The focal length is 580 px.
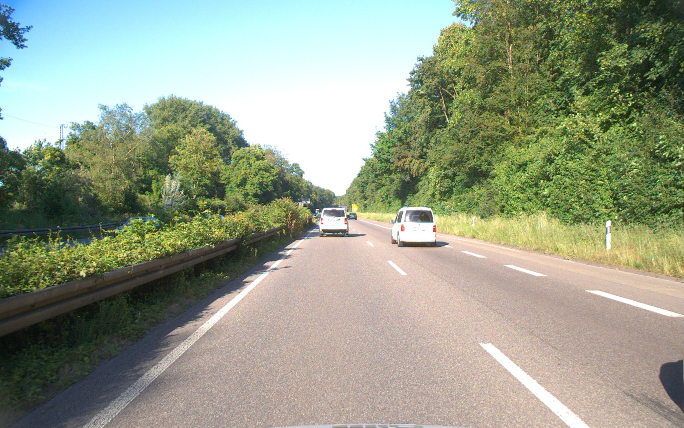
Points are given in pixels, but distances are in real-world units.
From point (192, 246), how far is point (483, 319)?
545 cm

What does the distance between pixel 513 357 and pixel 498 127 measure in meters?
41.7

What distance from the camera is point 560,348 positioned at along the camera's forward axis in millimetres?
6639

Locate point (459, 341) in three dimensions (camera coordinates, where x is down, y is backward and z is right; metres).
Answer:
(1.50, -6.94, 1.35)

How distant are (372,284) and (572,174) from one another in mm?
17983

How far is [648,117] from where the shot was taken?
22823mm

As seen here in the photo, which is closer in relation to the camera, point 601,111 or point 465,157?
point 601,111

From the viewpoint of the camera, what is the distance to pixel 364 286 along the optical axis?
12.1 meters

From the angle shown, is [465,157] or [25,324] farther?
[465,157]

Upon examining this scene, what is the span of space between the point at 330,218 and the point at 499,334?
27278 mm

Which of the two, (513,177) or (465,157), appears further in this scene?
(465,157)

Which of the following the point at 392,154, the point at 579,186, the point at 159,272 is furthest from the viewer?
the point at 392,154

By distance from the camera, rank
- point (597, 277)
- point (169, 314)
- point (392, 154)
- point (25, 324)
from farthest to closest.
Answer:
point (392, 154), point (597, 277), point (169, 314), point (25, 324)

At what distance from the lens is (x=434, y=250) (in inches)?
939

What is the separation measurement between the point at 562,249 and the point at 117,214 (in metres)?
43.9

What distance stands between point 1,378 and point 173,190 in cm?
7294

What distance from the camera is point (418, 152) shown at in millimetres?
78621

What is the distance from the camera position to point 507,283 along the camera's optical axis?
12874 millimetres

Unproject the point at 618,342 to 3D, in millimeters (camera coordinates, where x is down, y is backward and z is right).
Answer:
(1532, -7022, 3310)

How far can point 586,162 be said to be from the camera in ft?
84.7

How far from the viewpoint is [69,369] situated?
5.36m

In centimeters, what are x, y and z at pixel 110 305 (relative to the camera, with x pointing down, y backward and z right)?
(108, -688, -283)

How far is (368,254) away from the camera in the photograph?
20500 millimetres
